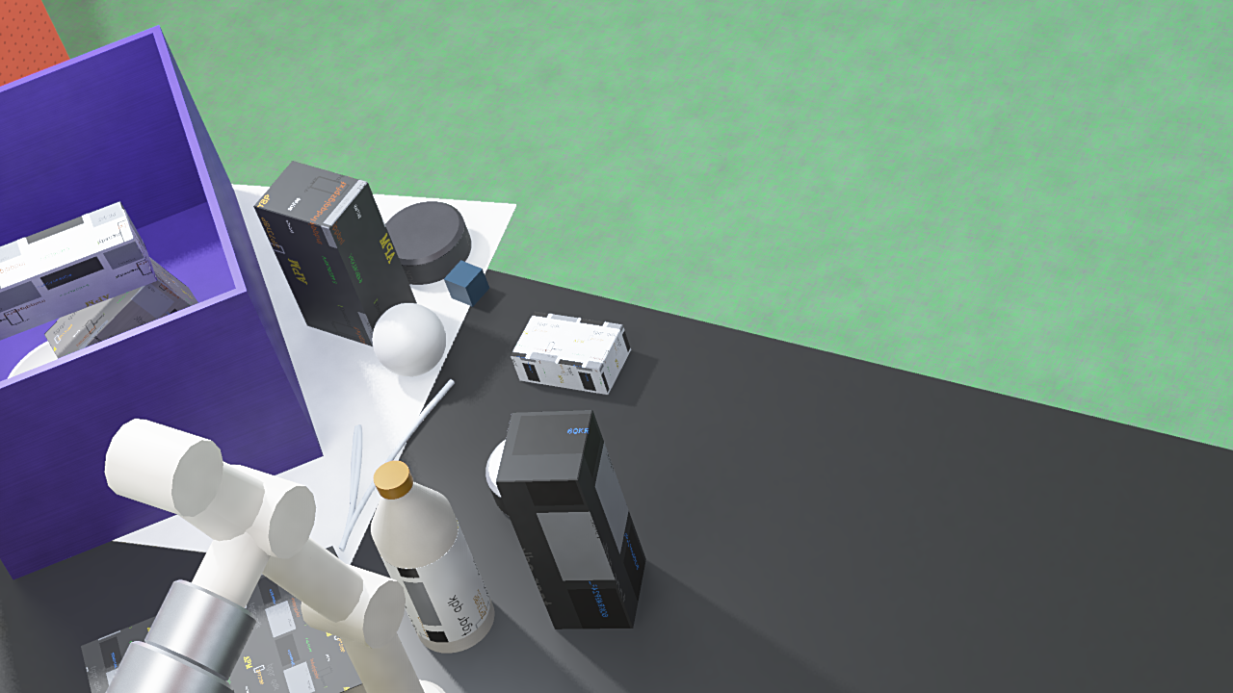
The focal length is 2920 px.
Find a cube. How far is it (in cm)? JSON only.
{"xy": [466, 283], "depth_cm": 271.8}
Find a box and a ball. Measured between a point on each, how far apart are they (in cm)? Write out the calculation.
Box: pixel (333, 250), depth ≈ 263.3 cm
Ball: pixel (409, 340), depth ≈ 264.1 cm
Offset in the image plane ≈ 10.6 cm
Depth offset = 264.1 - 263.3 = 0.8 cm
Distance = √(offset in the image plane² + depth offset²) = √(10.6² + 0.8²) = 10.6 cm
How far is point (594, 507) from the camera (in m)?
2.33
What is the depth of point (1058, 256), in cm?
377.9
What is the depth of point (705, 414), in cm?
257.5
